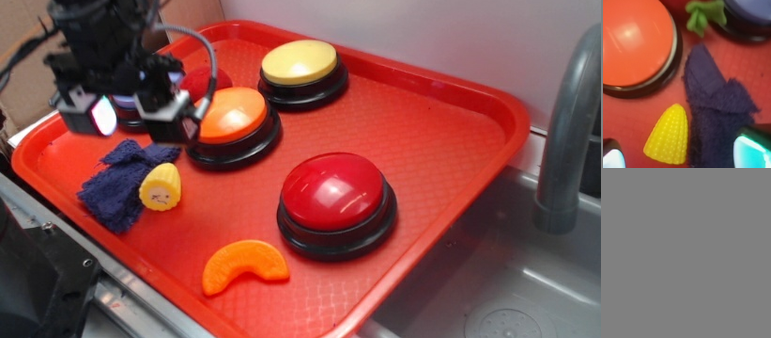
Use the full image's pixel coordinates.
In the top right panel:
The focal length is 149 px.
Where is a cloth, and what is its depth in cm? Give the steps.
Location: (718, 116)
Edge pixels: (691, 122), (753, 118)
Span in pixels = √((753 - 691)² + (122 - 118)²) = 62 px
Real span ≈ 5.2 cm
Distance = focal length × real span / span in pixels = 149 × 5.2 / 62 = 12.5 cm
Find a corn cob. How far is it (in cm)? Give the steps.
Location: (667, 135)
Edge pixels: (660, 161), (685, 112)
Span in pixels = √((685 - 660)² + (161 - 112)²) = 55 px
Real span ≈ 3.9 cm
Distance = focal length × real span / span in pixels = 149 × 3.9 / 55 = 10.6 cm
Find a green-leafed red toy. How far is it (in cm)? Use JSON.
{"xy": [704, 12], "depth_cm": 10.4}
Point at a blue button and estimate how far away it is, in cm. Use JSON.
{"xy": [756, 3], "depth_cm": 10.6}
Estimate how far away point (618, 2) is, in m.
0.098
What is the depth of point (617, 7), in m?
0.098
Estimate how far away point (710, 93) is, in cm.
11.9
